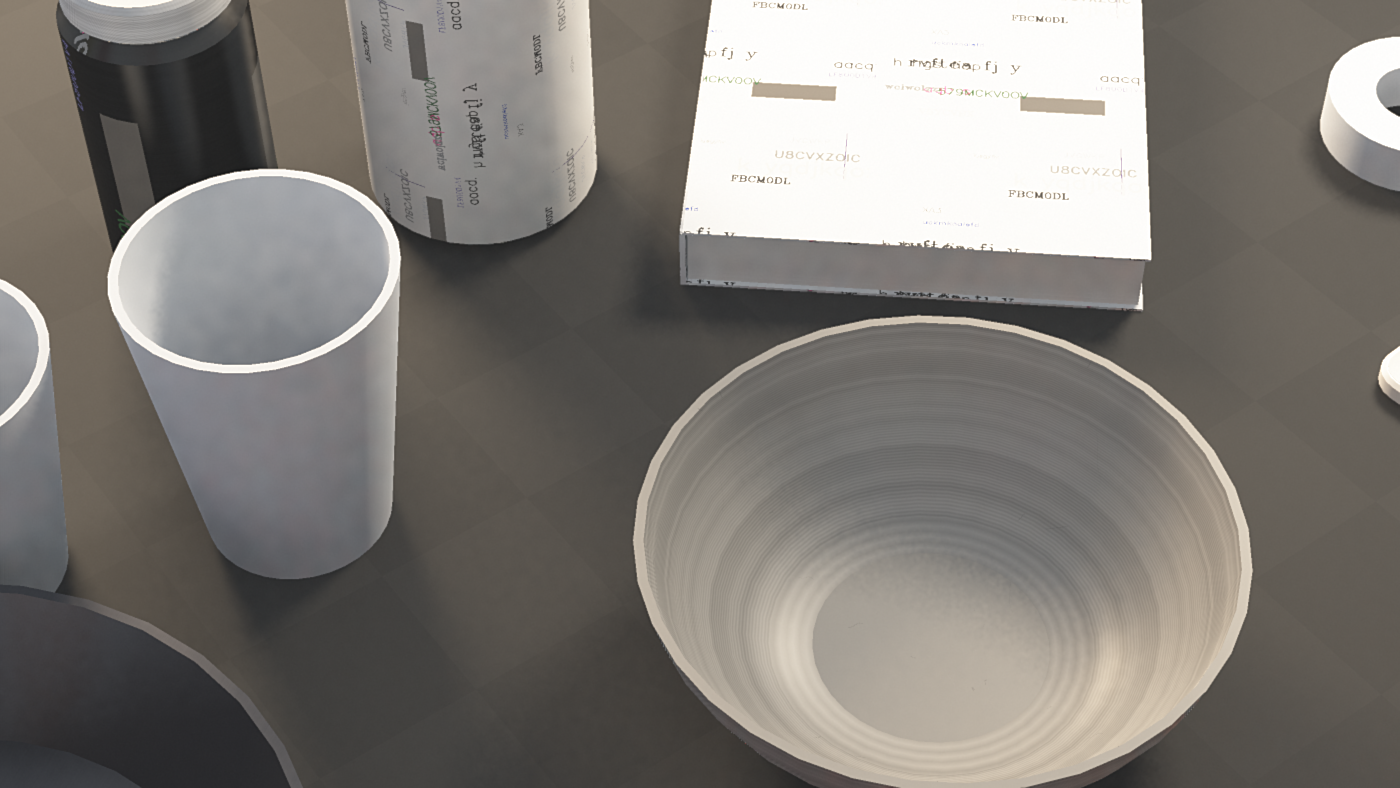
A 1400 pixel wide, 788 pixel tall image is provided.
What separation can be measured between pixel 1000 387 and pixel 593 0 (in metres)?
0.284

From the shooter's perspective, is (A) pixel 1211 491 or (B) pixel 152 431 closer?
(A) pixel 1211 491

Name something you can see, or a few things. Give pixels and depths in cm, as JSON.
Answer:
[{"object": "cup", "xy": [259, 299], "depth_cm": 81.5}]

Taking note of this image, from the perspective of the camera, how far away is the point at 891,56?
3.121 ft

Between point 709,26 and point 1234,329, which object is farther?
point 709,26

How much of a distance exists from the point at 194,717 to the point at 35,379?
108 mm

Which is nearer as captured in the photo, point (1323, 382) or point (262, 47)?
point (1323, 382)

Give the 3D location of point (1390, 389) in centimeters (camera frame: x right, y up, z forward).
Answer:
(23.1, 0.2, 86.3)

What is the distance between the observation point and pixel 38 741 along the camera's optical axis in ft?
2.525

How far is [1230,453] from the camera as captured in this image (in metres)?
0.850

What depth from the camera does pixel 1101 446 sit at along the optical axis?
808mm

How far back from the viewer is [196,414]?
751mm

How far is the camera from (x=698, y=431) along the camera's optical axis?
791 mm

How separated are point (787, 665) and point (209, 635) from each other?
18.0 centimetres

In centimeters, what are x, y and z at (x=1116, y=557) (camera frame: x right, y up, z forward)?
(12.9, -5.1, 80.0)

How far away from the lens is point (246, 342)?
32.42 inches

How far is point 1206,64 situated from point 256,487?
0.418 meters

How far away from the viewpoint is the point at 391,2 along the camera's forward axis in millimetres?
841
